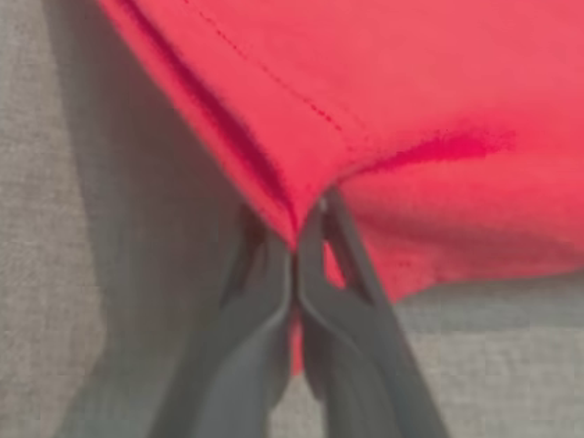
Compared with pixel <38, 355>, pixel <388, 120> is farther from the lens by 4.3cm.
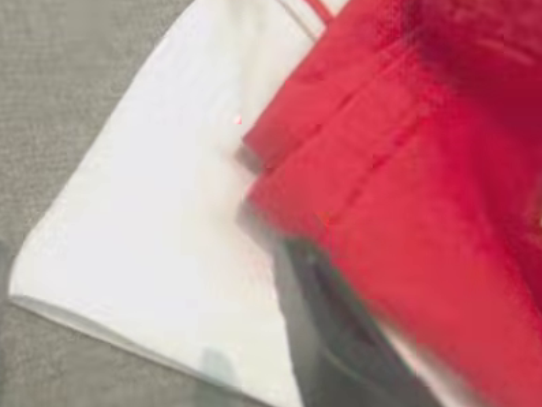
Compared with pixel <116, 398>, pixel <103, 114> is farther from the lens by 4.3cm.
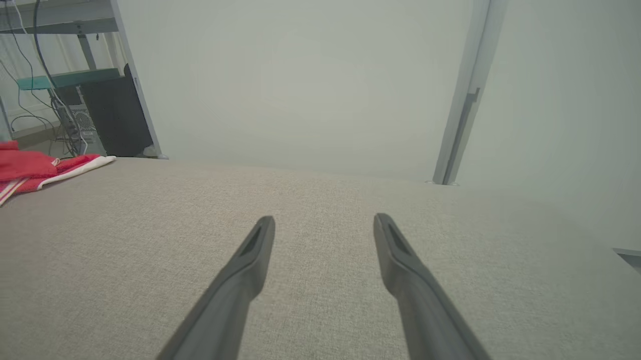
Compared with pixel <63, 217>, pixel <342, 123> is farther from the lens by 39.6cm.
